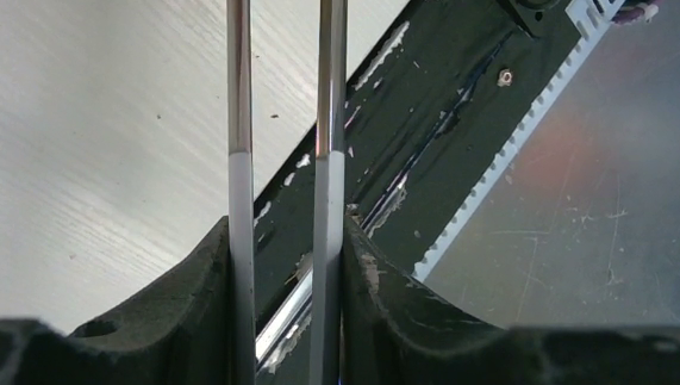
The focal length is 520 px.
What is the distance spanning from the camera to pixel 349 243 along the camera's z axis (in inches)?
4.60

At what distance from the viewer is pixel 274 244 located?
0.937ft

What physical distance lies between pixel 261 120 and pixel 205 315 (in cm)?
18.9

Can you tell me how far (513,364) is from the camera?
0.116ft

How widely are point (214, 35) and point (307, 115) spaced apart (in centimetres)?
6.5

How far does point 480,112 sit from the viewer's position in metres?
0.327

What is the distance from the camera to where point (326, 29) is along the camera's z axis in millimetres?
112

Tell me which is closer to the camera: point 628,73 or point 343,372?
point 343,372

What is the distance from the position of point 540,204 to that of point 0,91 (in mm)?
340

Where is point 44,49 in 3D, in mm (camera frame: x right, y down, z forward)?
(-123, -59, 201)

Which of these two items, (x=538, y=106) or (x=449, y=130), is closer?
(x=449, y=130)

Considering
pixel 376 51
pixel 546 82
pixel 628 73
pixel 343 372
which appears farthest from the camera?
pixel 628 73

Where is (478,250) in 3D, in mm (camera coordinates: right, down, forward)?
(94, 39, 366)

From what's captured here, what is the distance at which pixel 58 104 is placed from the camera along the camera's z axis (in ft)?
0.688

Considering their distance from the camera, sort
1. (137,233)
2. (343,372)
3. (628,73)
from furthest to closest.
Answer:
(628,73) > (137,233) > (343,372)

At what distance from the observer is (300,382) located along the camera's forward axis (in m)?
0.321

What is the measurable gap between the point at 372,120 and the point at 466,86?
0.067 m

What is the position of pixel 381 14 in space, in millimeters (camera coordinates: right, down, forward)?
(22, -96, 275)

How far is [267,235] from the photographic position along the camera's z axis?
0.281 meters

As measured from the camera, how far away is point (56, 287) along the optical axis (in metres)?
0.233

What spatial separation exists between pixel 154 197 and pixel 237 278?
0.151m

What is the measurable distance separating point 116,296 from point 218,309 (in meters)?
0.184

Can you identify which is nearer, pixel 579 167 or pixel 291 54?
pixel 291 54
